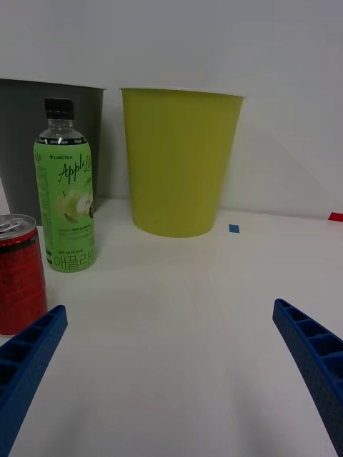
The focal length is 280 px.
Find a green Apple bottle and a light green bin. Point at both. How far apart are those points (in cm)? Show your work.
Green Apple bottle: at (63, 164), depth ~ 30.5 cm
Light green bin: at (178, 158), depth ~ 42.2 cm
Difference across the image ~ 13.3 cm
Depth difference = 42.2 - 30.5 = 11.7 cm
Straight-line distance = sqrt(difference across the image**2 + depth difference**2) = sqrt(13.3**2 + 11.7**2) = 17.7 cm
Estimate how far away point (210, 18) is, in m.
0.487
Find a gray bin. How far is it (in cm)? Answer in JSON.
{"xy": [21, 110], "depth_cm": 39.5}
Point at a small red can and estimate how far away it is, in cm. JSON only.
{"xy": [23, 295], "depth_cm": 24.6}
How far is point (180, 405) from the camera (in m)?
0.215
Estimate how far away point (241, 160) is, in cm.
59.1
